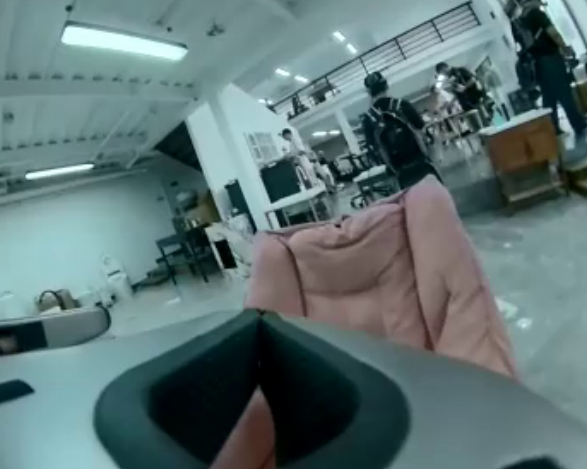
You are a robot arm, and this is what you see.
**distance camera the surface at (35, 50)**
The range from the camera to the surface at (35, 50) is 1.18 m.

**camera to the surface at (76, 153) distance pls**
Along the camera's viewing axis, the surface at (76, 153) is 3.15 m out.

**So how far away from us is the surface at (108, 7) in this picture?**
The z-distance from the camera to the surface at (108, 7) is 1.23 m.

